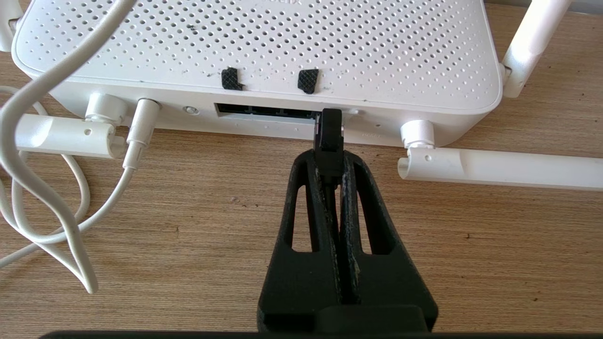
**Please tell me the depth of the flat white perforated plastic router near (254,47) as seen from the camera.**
4.8 in

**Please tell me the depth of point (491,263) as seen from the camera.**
5.3 in

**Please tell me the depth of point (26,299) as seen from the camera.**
4.6 in

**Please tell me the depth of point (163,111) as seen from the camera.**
5.2 in

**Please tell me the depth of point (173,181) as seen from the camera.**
5.4 in

